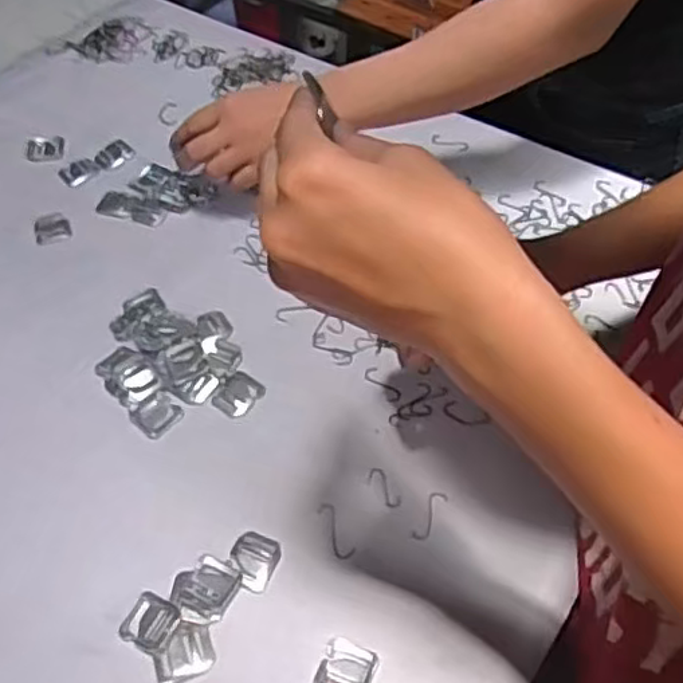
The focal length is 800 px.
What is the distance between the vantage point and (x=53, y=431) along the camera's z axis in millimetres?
578

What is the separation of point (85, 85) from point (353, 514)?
0.573 meters

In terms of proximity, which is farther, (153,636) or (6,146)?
(6,146)

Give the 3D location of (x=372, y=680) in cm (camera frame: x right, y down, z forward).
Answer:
(1.8, 19.6, 46.8)

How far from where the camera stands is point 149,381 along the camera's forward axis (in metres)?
0.599

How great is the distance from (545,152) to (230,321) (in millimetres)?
349

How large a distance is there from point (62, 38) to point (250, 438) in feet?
1.942

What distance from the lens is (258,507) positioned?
0.539 metres

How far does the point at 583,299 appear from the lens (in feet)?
2.108

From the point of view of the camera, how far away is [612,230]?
0.482 metres

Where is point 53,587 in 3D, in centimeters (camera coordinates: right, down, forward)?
(-18.4, 15.6, 51.4)

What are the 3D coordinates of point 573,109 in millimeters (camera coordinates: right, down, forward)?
(224, -224, 770)

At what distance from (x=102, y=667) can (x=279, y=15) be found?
6.683ft

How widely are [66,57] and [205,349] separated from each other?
466 mm

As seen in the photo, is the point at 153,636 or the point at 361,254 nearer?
the point at 361,254

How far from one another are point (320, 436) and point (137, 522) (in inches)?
5.37

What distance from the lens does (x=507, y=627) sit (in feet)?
1.598

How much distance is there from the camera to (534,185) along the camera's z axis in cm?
73.2

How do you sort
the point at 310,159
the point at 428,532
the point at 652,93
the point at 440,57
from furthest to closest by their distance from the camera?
the point at 652,93, the point at 440,57, the point at 428,532, the point at 310,159

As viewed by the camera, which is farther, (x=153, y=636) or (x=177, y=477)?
(x=177, y=477)

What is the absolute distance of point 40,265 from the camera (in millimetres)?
688

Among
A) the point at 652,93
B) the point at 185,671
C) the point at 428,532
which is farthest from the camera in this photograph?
the point at 652,93

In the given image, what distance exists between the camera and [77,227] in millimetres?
717
